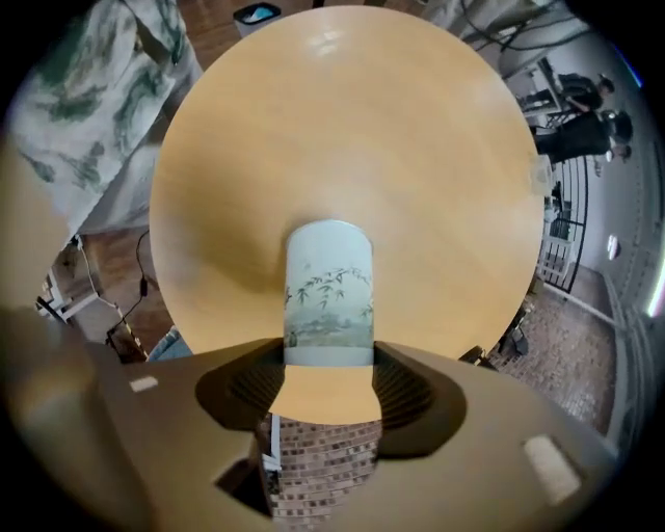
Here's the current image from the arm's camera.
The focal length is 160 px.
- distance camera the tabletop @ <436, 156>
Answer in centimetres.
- Approximately 14.8 cm.
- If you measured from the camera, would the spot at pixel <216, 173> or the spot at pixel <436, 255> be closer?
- The spot at pixel <216, 173>.
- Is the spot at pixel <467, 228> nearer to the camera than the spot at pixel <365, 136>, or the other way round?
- The spot at pixel <365, 136>.
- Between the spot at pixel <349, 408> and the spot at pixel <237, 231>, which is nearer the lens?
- The spot at pixel <237, 231>.
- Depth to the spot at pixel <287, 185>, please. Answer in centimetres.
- Approximately 13.3 cm.
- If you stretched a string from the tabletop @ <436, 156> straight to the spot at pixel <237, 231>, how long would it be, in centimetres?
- Approximately 24.1 cm.
